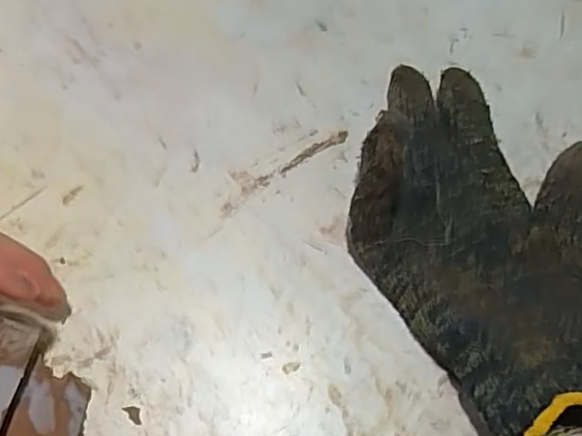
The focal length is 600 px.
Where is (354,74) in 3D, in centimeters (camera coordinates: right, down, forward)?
(3.8, -8.6, 35.6)

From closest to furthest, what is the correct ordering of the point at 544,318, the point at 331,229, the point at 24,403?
the point at 24,403 < the point at 544,318 < the point at 331,229

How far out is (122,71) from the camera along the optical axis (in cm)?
34.8

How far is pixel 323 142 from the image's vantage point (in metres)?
0.333

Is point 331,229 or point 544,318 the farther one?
point 331,229

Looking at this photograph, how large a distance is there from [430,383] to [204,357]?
10.2 cm

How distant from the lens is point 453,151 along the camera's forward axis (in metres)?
0.319

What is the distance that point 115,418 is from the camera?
0.847 feet

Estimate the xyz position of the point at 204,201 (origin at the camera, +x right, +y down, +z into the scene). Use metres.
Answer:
(-0.046, -0.009, 0.311)

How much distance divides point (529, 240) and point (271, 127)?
0.479ft

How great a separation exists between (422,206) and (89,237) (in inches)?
6.62

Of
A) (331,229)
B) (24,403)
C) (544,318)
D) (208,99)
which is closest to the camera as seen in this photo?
(24,403)

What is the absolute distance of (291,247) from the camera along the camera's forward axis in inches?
11.84

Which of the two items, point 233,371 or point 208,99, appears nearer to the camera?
point 233,371

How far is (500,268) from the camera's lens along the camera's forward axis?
0.291 meters

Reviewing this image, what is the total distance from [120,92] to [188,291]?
13.1cm

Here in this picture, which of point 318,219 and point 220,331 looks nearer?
point 220,331

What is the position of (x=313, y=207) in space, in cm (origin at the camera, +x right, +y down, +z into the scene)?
(1.2, -0.6, 31.1)

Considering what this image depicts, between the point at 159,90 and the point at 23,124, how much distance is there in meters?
0.079

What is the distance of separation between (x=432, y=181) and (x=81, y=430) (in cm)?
20.2

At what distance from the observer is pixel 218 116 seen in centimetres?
33.2

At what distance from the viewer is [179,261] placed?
294 millimetres

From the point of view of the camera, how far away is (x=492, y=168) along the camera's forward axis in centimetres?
31.3
